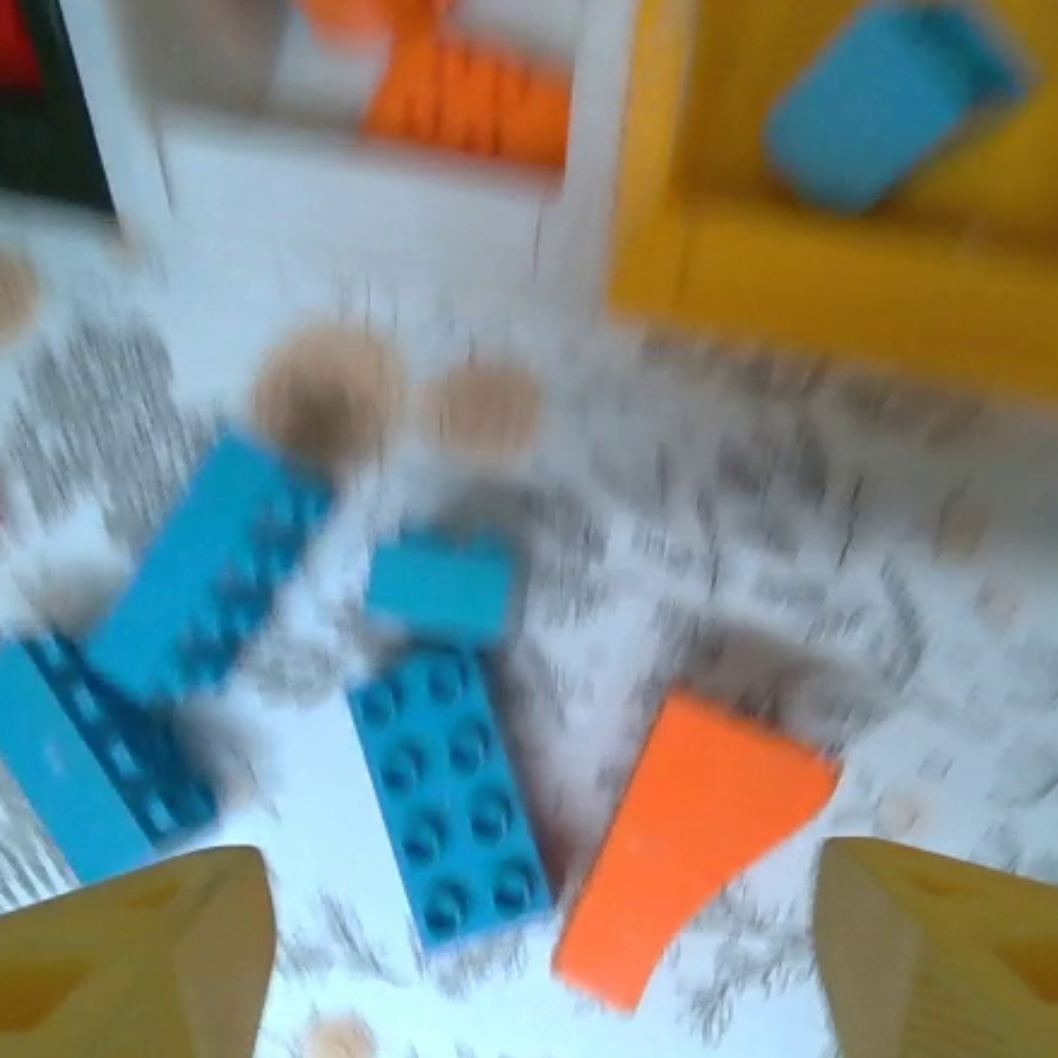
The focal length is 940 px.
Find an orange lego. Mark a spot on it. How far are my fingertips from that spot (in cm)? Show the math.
Where the fingertips would meet: pixel (545, 885), depth ≈ 9.3 cm
Orange lego: pixel (722, 787), depth ≈ 19.3 cm
Forward = object depth - fingertip depth = 19.3 - 9.3 = 10.0 cm
Right of the fingertips ≈ 3.8 cm
Down from the fingertips ≈ 1.8 cm
Straight-line distance = √(forward² + right² + down²) = √(10.0² + 3.8² + 1.8²) = 10.8 cm
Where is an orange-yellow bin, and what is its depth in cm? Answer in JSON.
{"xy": [1020, 265], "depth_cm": 18.7}
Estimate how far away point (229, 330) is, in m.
0.253
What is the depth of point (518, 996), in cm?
22.3
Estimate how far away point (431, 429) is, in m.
0.243
